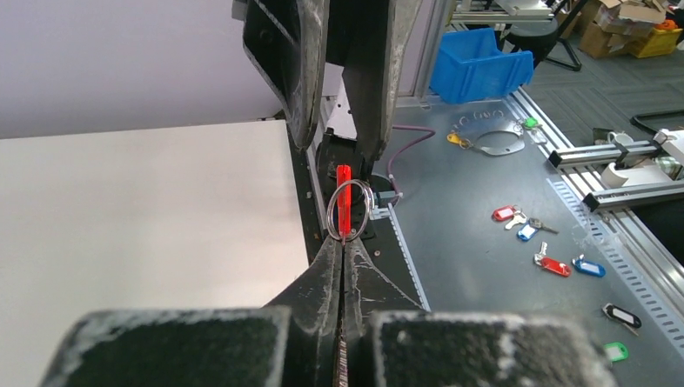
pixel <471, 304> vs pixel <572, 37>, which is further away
pixel <572, 37>
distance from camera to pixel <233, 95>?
83.5 cm
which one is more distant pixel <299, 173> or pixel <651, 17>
pixel <651, 17>
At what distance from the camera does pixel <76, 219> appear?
61.8 cm
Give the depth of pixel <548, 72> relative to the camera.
275.5 cm
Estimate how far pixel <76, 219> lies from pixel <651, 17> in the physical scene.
363.8 cm
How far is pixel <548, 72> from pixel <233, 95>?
270.8 cm
